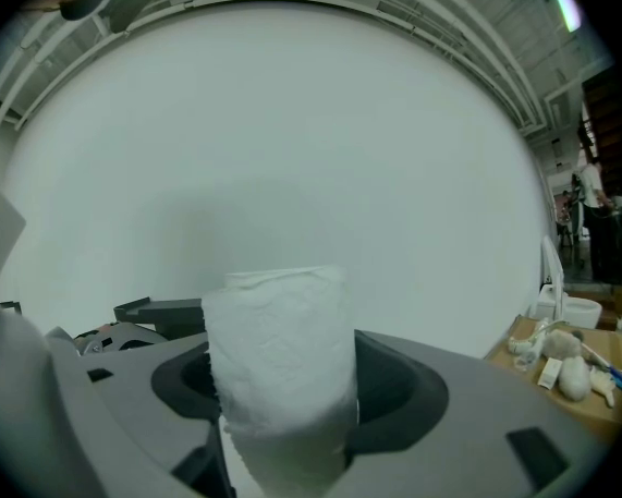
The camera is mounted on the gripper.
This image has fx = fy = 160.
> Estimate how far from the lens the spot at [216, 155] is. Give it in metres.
approx. 0.258 metres
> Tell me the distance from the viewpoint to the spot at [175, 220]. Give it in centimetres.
approx. 23.6 centimetres
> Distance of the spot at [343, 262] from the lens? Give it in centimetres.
approx. 29.6 centimetres
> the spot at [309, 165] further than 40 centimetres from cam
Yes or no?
no
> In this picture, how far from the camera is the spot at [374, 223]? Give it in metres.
approx. 0.316 metres
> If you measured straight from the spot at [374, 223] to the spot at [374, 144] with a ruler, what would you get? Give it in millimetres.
approx. 194 millimetres
